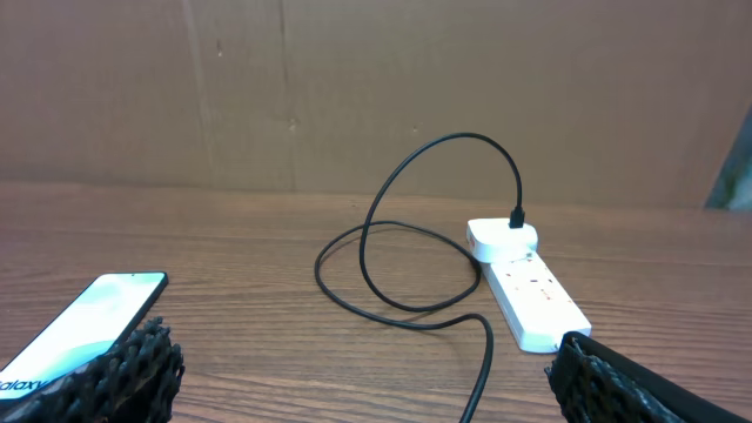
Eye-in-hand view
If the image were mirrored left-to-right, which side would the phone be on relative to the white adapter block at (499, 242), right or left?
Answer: right
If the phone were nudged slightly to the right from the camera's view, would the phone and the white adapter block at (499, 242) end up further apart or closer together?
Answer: closer together
